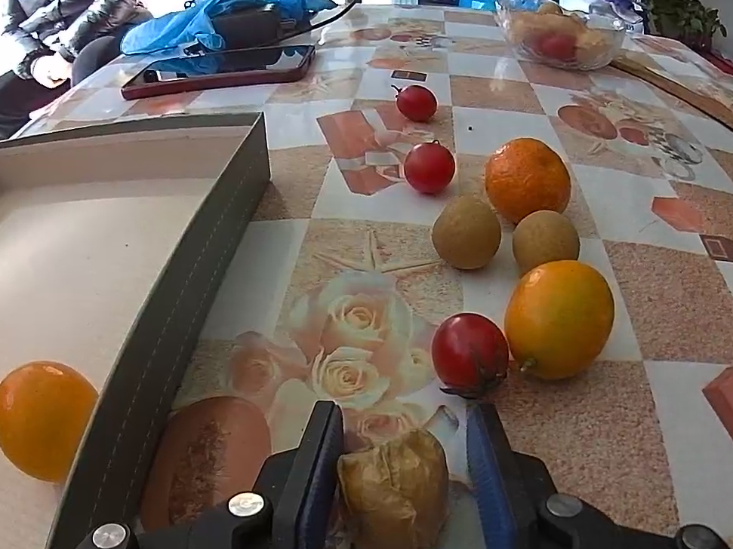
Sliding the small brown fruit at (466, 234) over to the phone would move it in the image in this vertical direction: up.
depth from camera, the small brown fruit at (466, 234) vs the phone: closer
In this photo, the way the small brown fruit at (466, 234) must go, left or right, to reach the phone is left.
